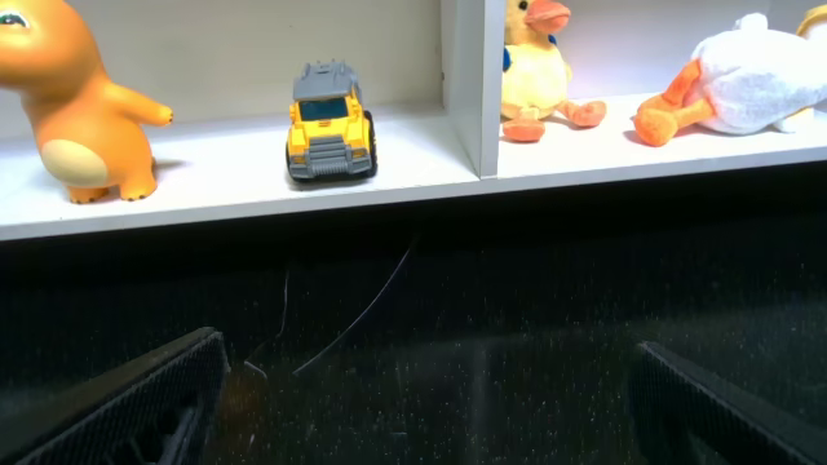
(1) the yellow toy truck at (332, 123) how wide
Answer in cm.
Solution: 5.6cm
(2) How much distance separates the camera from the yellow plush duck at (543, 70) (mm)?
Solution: 346mm
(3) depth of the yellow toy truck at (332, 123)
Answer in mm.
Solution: 281mm
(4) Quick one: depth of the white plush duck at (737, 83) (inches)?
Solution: 11.7in
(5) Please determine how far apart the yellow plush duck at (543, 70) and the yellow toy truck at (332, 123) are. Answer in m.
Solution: 0.186m
